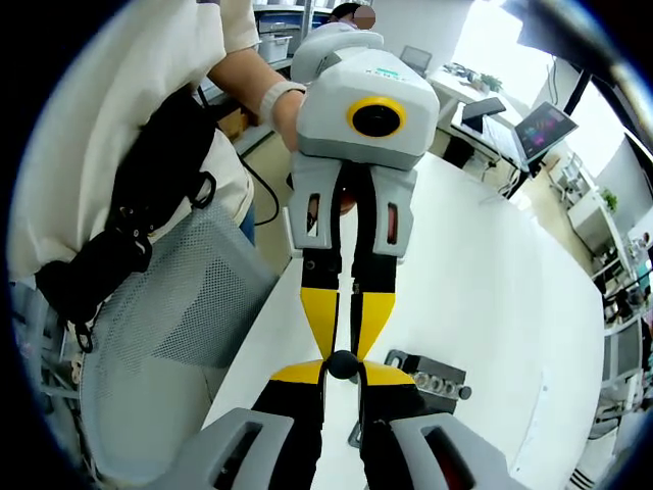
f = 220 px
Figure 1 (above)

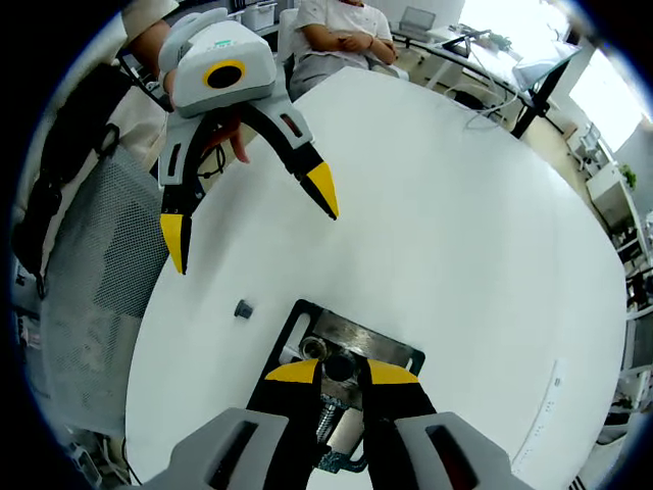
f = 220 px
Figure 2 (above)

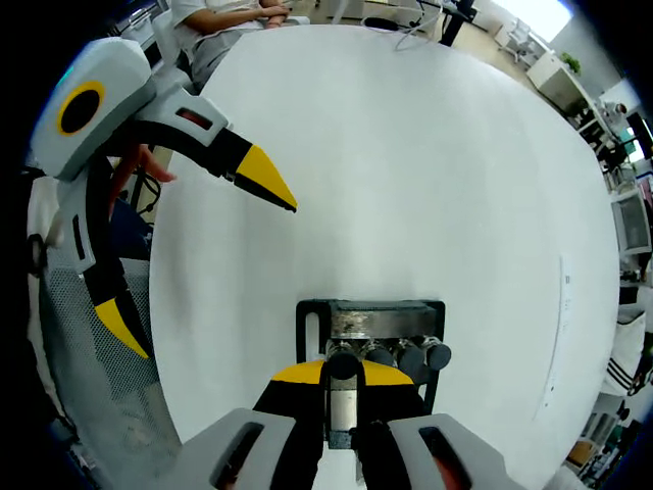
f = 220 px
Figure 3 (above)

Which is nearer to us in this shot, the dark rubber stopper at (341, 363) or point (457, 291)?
the dark rubber stopper at (341, 363)
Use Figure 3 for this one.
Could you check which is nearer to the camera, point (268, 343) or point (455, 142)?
point (268, 343)
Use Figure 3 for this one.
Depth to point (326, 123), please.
8.0 in
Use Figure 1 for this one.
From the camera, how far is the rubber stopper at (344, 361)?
4.6 in
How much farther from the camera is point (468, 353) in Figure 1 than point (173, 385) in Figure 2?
4.3 in
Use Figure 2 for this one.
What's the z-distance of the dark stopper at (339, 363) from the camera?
4.7 in
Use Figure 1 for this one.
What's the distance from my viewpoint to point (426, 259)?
13.6 in
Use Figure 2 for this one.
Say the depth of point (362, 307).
8.0 in
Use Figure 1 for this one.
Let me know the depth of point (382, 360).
10.4 in
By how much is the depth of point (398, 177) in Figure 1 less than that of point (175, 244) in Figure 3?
2.1 in
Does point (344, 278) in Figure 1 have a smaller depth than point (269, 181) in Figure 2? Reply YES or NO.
NO
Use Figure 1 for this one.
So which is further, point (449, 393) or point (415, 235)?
point (415, 235)
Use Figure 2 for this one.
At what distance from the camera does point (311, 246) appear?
8.8 in
